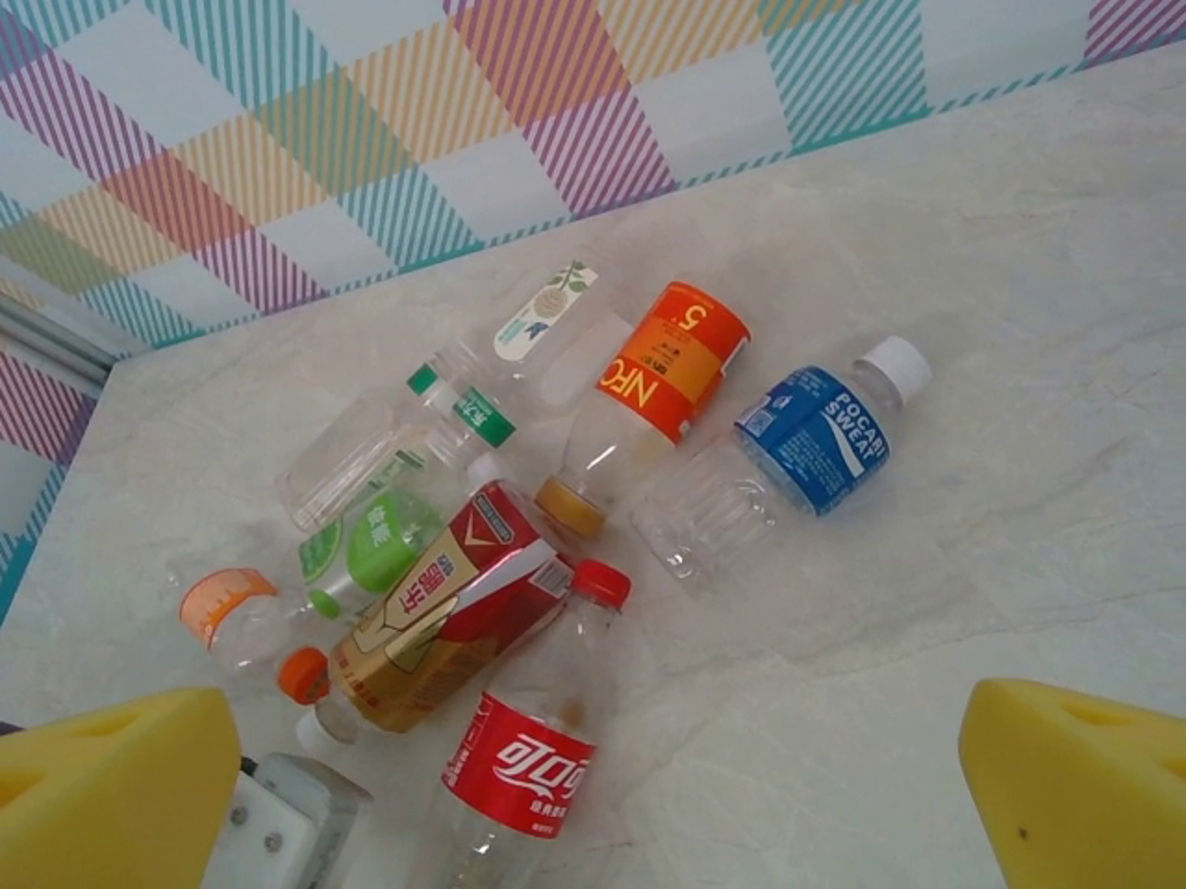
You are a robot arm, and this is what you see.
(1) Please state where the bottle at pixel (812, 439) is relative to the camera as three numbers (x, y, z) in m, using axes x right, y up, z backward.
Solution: (0.104, 0.003, -0.333)
